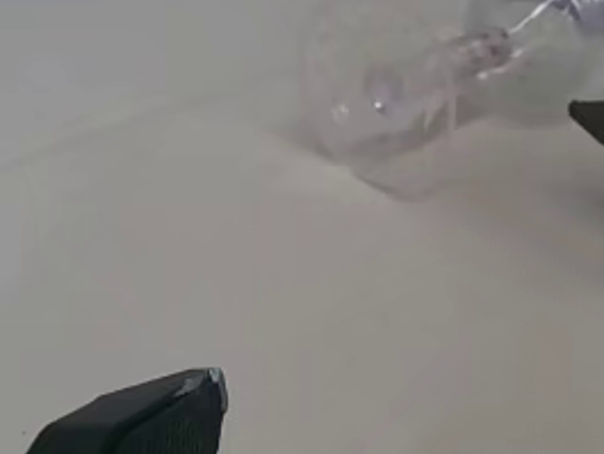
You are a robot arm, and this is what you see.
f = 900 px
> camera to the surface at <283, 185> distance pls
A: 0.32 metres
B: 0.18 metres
A: 0.32 metres
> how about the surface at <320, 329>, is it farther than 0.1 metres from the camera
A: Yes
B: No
A: Yes
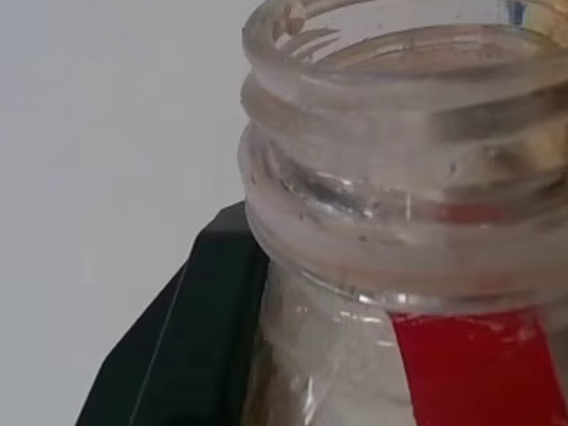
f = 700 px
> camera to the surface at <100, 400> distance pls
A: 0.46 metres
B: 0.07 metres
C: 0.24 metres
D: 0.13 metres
B: 0.07 metres
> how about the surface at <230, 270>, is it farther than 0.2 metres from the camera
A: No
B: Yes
A: No
